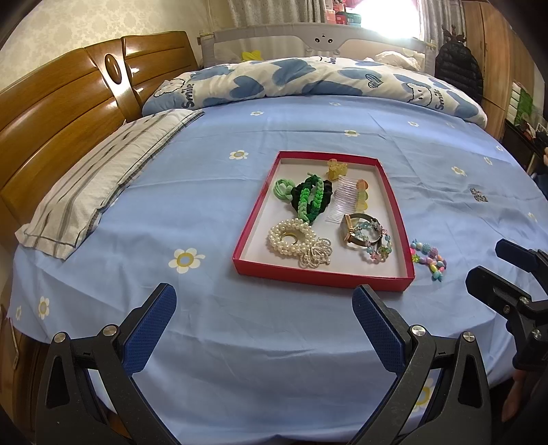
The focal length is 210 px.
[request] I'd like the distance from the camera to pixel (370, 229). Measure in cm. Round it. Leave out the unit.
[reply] 28
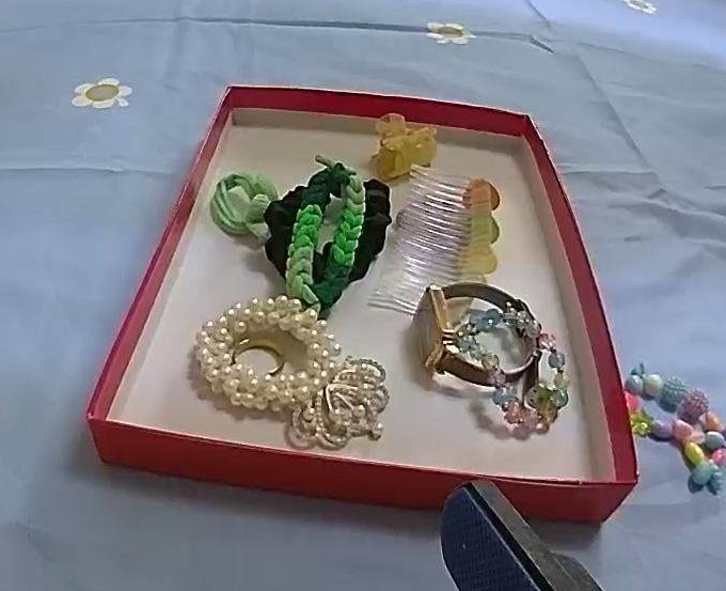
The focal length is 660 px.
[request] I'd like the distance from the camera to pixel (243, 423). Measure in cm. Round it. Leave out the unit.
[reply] 26
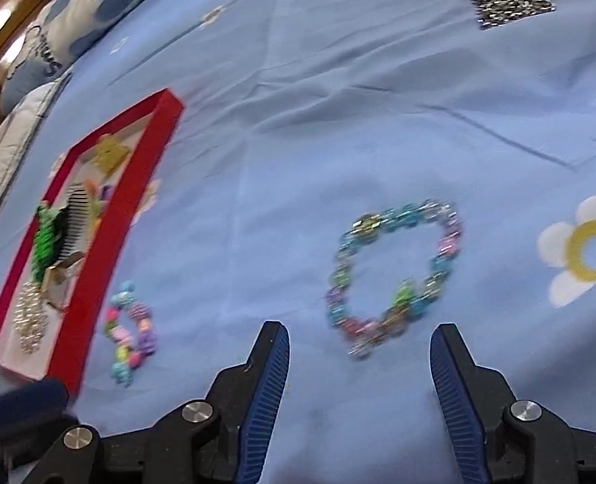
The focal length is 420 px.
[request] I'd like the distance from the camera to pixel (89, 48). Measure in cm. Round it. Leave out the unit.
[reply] 90
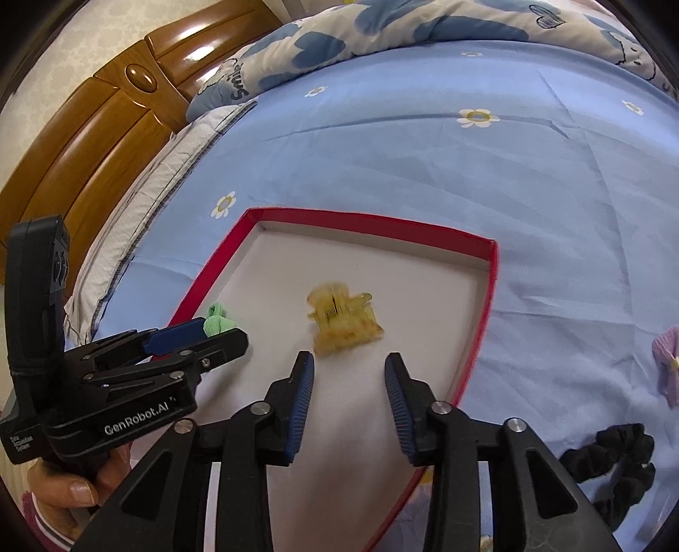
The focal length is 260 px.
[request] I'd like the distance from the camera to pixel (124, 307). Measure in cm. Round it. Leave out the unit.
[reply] 31
